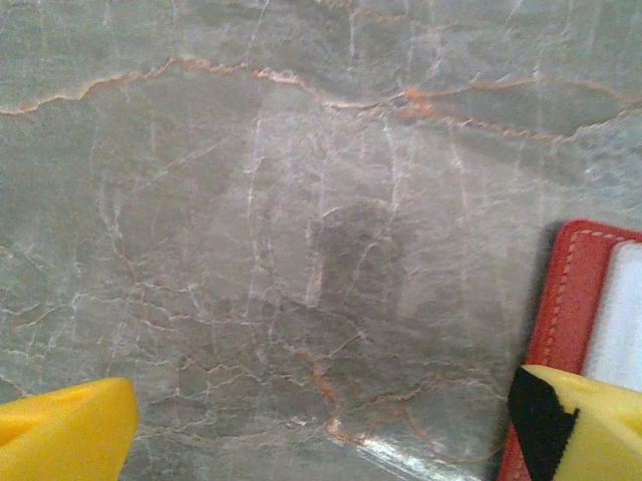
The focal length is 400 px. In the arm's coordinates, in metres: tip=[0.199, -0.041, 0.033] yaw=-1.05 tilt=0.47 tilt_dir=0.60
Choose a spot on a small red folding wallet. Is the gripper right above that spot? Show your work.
Small red folding wallet: pixel (585, 243)
Where the gripper would land: (325, 357)
Offset right in the image ≈ 0.075 m
Offset up in the image ≈ 0.033 m
Image right, in the arm's axes = (cos(yaw), sin(yaw)) = (cos(-1.05), sin(-1.05)) = (0.498, -0.867)
Image up, in the arm's axes = (-sin(yaw), cos(yaw)) = (0.867, 0.498)
Move = offset right × image right + offset up × image up = 0.075 × (0.498, -0.867) + 0.033 × (0.867, 0.498) = (0.066, -0.049) m
Goal = tip + move = (0.199, -0.041) + (0.066, -0.049) = (0.265, -0.090) m
Length of the move = √(0.066² + (-0.049)²) = 0.082 m
Lined up (within 0.02 m)? 0.082 ≥ 0.02, so no
